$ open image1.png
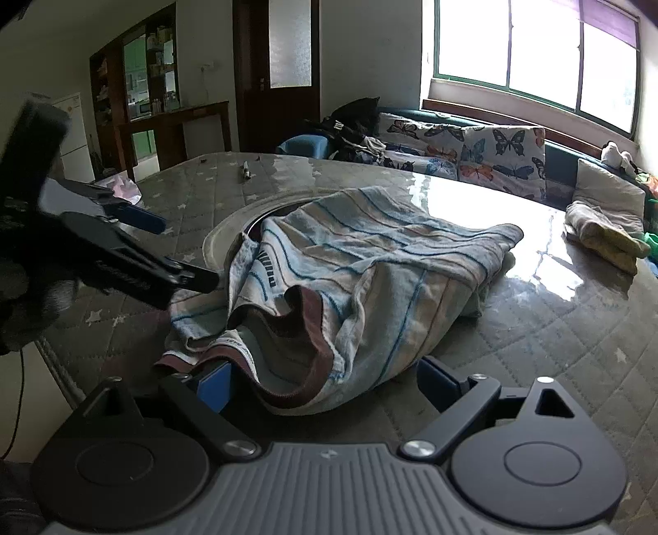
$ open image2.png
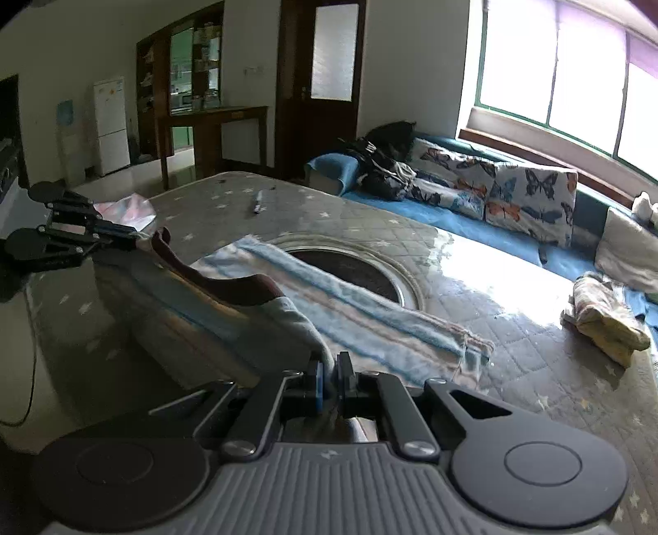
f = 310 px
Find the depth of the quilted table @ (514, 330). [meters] Its depth is about 0.38 meters.
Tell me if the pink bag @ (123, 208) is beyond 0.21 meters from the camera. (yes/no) Yes
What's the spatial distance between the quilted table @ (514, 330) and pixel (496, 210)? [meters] Just about 1.53 meters.
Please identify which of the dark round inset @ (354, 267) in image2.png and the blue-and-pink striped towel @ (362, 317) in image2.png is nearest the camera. It's the blue-and-pink striped towel.
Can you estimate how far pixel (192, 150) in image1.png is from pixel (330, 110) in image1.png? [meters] Looks like 1.76 meters.
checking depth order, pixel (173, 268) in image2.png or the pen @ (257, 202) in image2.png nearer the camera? Pixel (173, 268) in image2.png is closer.
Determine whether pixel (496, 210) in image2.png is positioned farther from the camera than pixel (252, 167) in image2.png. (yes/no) No
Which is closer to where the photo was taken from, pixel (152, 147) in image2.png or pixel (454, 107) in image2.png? Pixel (454, 107) in image2.png is closest.
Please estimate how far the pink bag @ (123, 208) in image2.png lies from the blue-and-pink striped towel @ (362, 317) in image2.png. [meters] Straight line: 0.52 meters.
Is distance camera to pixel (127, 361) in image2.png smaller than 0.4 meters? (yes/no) Yes
